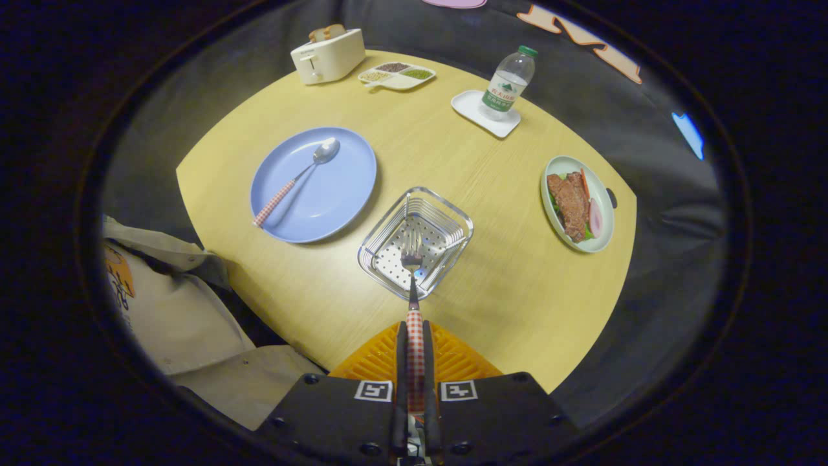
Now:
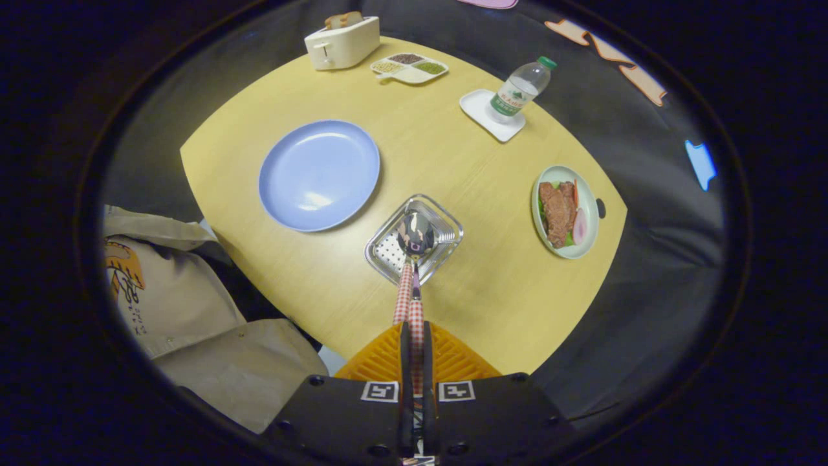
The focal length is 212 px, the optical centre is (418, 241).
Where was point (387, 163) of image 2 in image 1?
[383, 167]
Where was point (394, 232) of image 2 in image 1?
[395, 241]
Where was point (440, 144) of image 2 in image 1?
[437, 144]
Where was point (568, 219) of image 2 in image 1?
[583, 210]
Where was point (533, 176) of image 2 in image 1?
[539, 169]
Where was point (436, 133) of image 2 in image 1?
[432, 133]
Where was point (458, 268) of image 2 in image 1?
[472, 273]
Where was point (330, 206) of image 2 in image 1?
[326, 215]
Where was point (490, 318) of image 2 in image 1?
[513, 326]
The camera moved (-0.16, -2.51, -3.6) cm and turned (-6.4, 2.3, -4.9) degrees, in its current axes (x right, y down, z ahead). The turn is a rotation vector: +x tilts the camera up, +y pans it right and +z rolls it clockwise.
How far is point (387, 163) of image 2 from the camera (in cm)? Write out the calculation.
Same point in image 1: (383, 167)
Lens distortion: too large to triangulate
Depth ≈ 33.7 cm
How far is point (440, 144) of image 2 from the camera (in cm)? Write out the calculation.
Same point in image 1: (437, 144)
Lens distortion: too large to triangulate
Depth ≈ 34.8 cm
